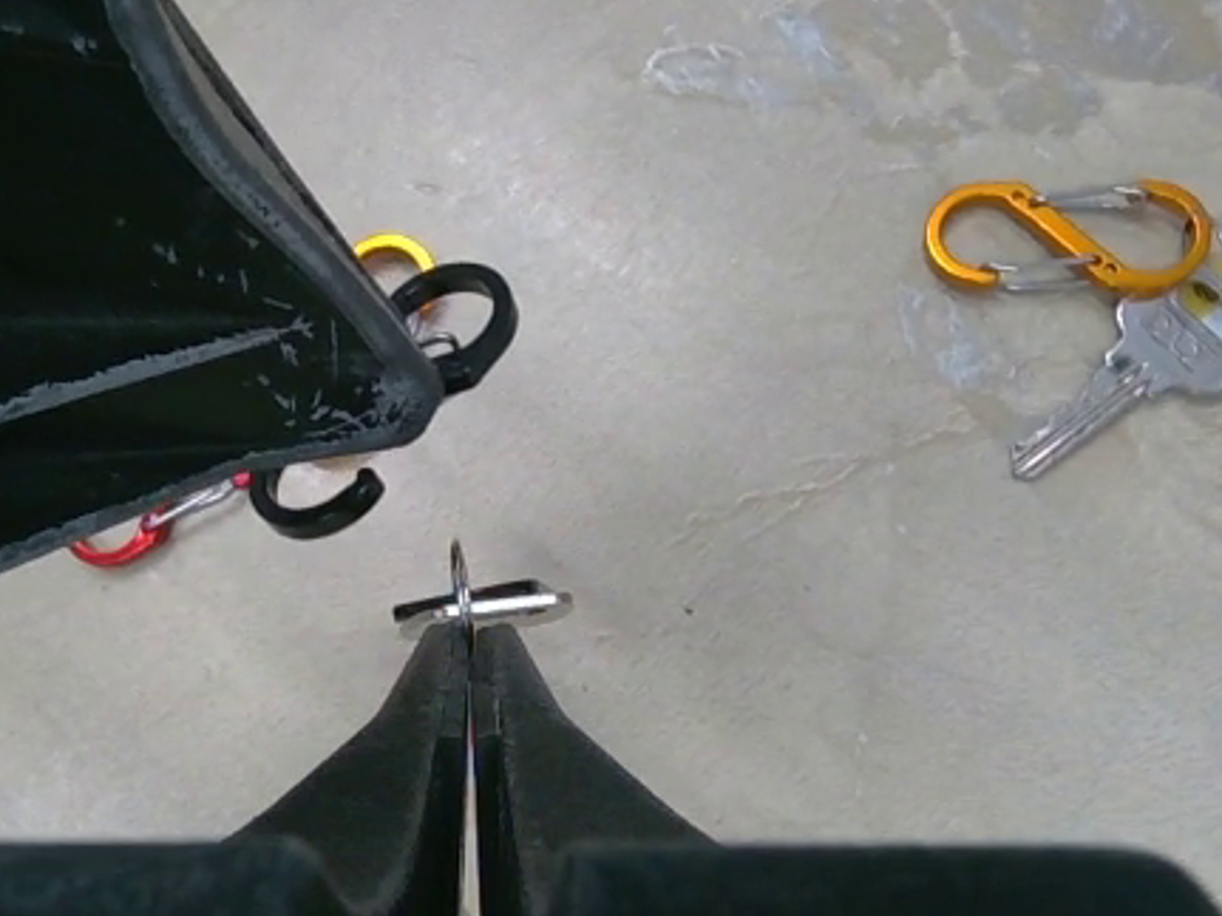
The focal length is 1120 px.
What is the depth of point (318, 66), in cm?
25.4
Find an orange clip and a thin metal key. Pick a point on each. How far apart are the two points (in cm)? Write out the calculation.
Orange clip: at (1078, 259), depth: about 21.3 cm
Thin metal key: at (1169, 350), depth: about 21.0 cm
Difference in the image plane: about 2.4 cm
Depth difference = 21.3 - 21.0 = 0.3 cm
Straight-line distance = sqrt(difference in the image plane^2 + depth difference^2) = sqrt(2.4^2 + 0.3^2) = 2.4 cm
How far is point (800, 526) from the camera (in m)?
0.218
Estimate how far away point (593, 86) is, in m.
0.242
